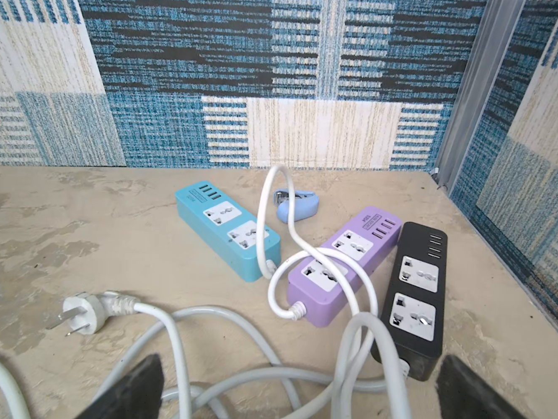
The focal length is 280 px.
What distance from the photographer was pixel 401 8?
369 millimetres

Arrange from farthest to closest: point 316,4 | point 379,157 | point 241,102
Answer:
point 379,157, point 241,102, point 316,4

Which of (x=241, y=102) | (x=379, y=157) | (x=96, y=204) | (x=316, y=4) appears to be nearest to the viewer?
(x=316, y=4)

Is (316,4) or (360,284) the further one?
(316,4)

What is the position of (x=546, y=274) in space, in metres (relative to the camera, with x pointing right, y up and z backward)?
(0.323, -0.073, -0.313)

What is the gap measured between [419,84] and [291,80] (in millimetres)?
196

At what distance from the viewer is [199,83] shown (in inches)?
17.42

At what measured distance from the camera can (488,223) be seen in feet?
1.336

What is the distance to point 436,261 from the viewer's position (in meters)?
0.278

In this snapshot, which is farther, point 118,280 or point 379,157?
point 379,157

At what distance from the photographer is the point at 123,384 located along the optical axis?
8.1 centimetres

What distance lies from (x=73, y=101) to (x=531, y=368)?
648 mm

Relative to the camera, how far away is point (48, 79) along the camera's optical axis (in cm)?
45.3

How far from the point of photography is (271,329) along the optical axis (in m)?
0.257

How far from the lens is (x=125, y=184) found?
1.480ft

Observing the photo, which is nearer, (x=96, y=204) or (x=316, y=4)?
(x=316, y=4)

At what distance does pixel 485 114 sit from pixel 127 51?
0.537 meters

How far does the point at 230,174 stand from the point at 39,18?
31.2cm

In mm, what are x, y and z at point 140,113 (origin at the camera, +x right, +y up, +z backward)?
(-217, 142, -472)

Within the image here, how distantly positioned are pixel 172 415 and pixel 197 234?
19.1 cm

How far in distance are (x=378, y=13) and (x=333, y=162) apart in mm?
207

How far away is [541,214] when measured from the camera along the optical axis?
1.064ft

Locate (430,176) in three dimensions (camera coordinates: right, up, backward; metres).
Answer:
(0.260, 0.053, -0.466)
